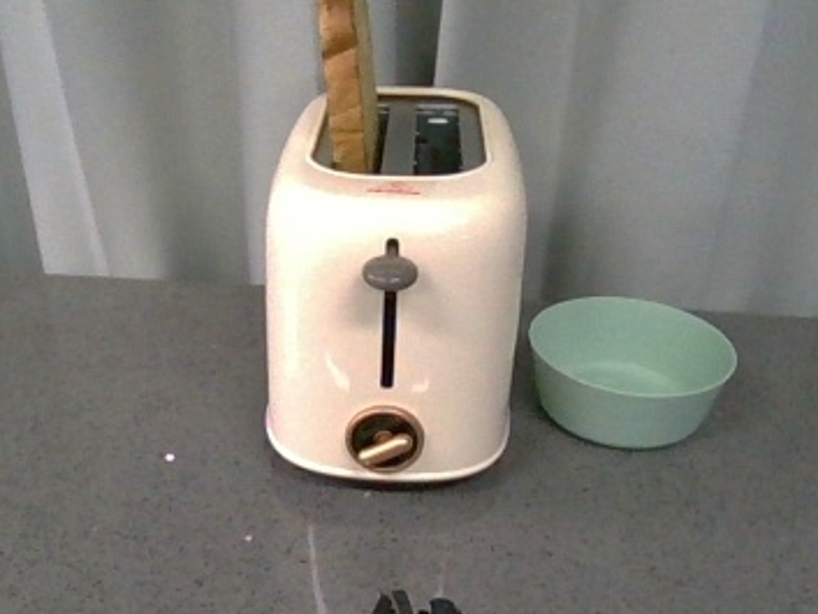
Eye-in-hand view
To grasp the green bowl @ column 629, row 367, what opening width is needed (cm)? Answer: Close to 11.3 cm.
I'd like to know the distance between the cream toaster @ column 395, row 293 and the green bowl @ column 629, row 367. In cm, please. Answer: I get 24.9 cm.
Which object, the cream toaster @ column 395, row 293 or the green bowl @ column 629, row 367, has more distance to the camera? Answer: the green bowl
